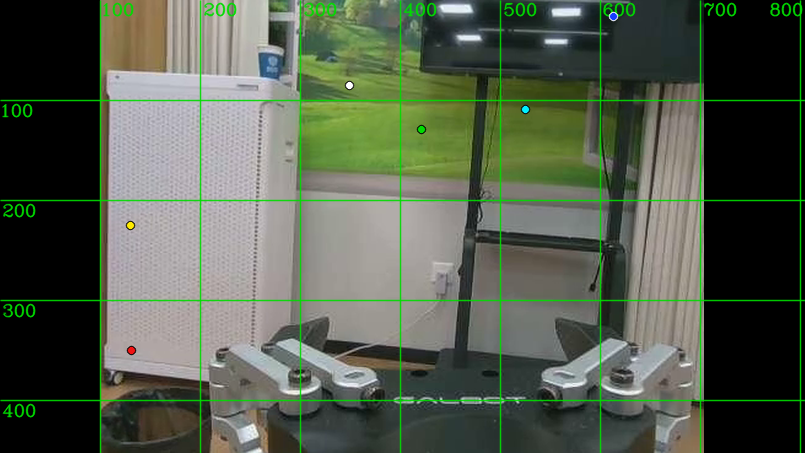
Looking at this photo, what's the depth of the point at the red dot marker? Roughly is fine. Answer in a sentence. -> It's 1.6m away.
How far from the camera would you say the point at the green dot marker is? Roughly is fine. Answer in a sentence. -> It's roughly 1.9m from the lens.
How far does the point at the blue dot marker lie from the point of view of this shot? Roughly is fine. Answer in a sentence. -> The camera is 1.5m from the point at the blue dot marker.
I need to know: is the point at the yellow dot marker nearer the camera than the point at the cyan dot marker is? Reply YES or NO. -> YES
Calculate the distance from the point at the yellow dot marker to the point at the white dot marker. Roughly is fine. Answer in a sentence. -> The distance is about 0.9m.
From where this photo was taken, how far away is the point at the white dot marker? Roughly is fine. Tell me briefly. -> Somewhere near 1.9m.
